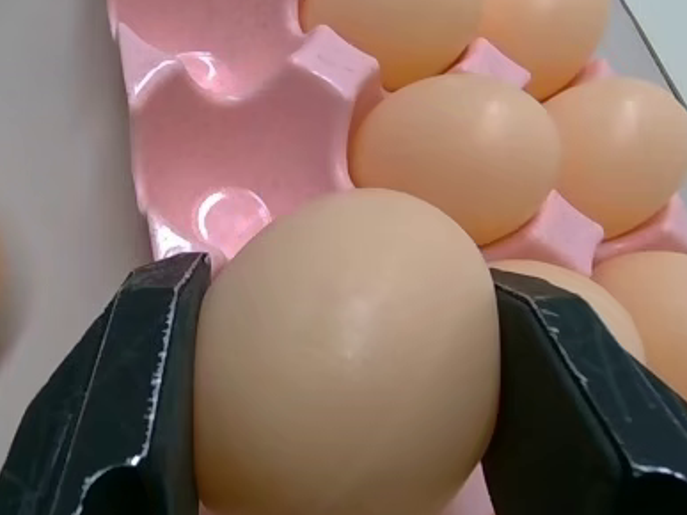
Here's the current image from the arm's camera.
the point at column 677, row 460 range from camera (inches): 2.6
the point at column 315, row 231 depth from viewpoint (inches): 3.4
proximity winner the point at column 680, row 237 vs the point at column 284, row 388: point at column 284, row 388
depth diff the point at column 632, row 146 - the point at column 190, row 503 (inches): 3.9
